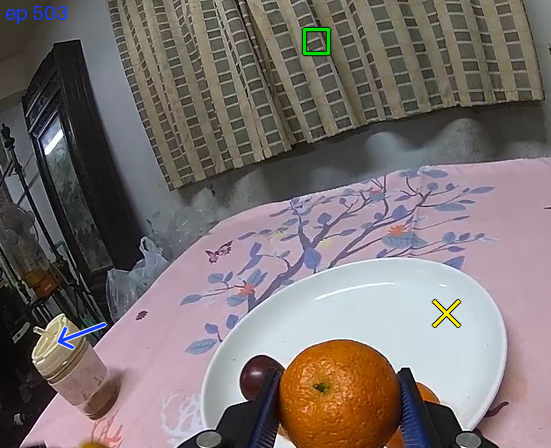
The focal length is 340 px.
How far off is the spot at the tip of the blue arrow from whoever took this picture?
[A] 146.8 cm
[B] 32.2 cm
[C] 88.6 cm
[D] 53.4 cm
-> [B]
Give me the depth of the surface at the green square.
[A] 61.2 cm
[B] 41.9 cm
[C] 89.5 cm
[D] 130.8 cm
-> [C]
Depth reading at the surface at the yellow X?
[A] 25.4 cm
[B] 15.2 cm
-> [A]
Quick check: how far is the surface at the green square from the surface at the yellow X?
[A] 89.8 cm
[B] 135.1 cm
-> [A]
